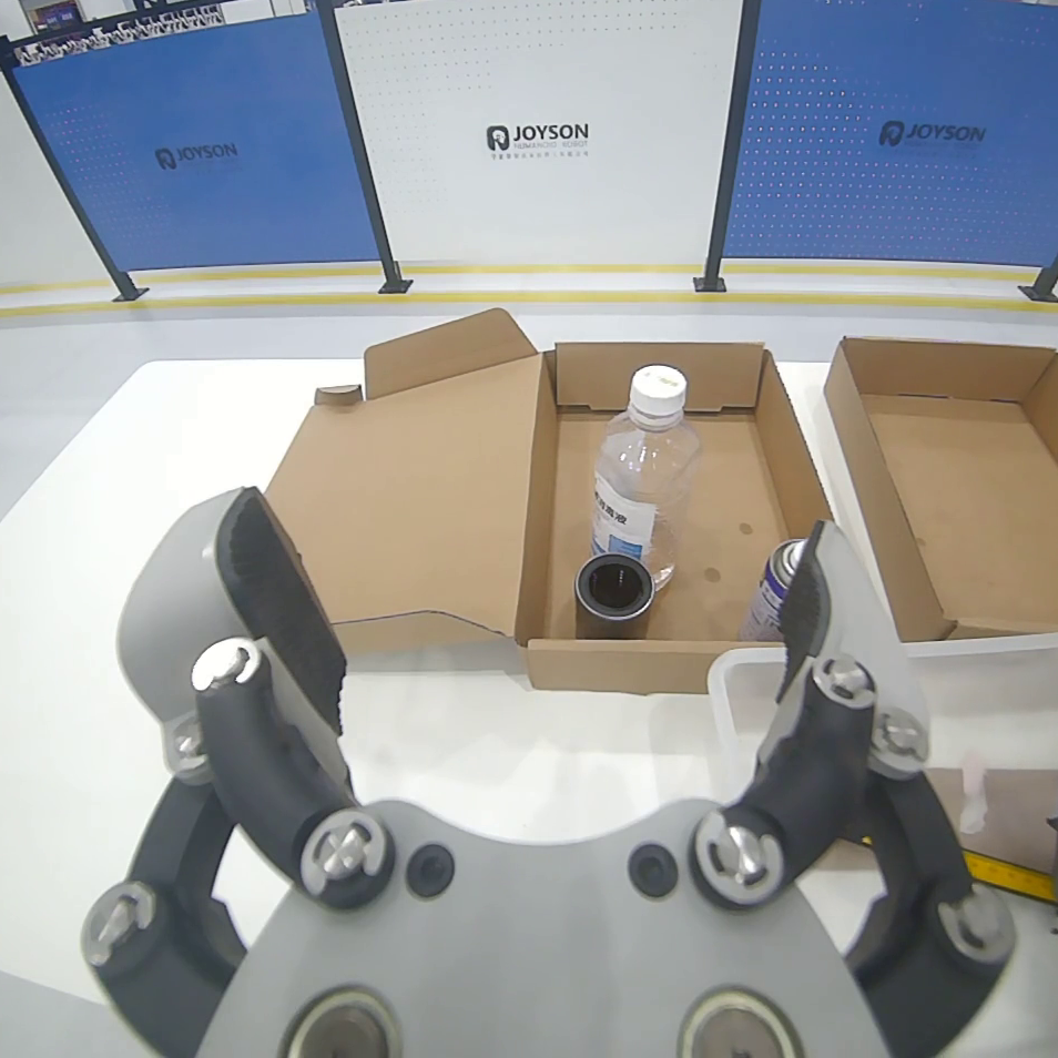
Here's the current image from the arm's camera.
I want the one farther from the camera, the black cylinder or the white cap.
The black cylinder.
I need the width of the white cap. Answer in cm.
Around 3.1 centimeters.
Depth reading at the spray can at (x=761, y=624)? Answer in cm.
Around 34.1 centimeters.
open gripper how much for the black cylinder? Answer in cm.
Around 4.8 centimeters.
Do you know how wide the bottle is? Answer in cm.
Around 5.8 centimeters.
